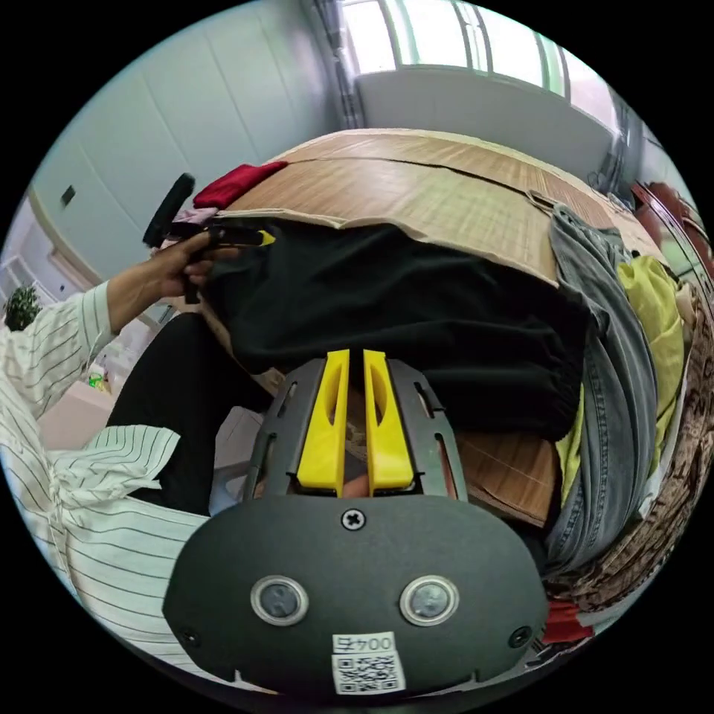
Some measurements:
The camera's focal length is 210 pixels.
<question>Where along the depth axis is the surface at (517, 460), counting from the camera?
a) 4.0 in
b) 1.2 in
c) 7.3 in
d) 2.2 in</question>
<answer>c</answer>
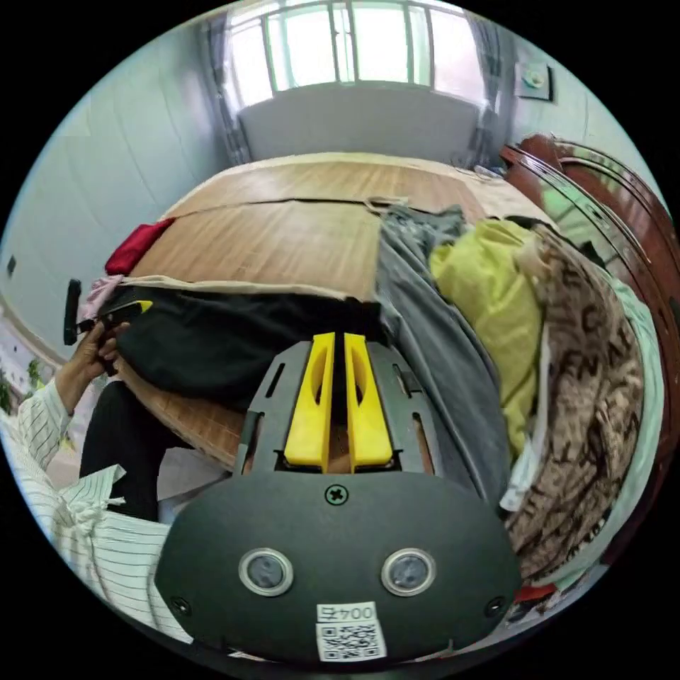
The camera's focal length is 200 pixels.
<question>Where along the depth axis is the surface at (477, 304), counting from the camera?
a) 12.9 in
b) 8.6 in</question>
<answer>b</answer>
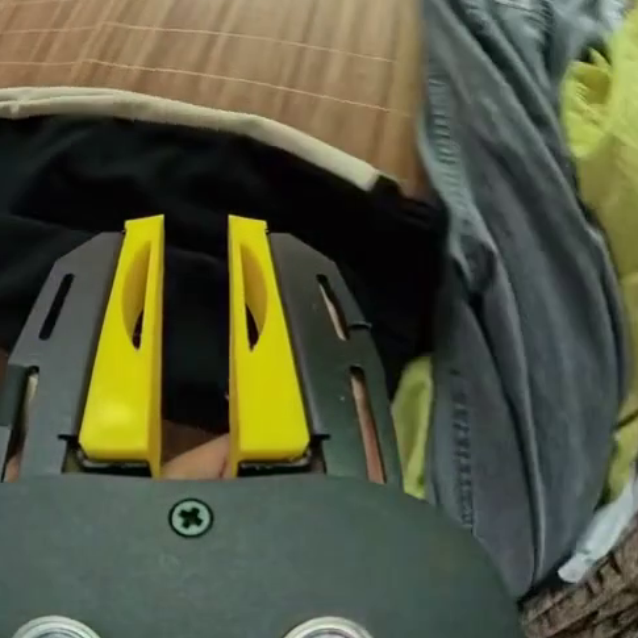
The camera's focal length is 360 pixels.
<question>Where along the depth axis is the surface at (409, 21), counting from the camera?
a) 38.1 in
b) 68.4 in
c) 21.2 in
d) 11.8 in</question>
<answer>d</answer>
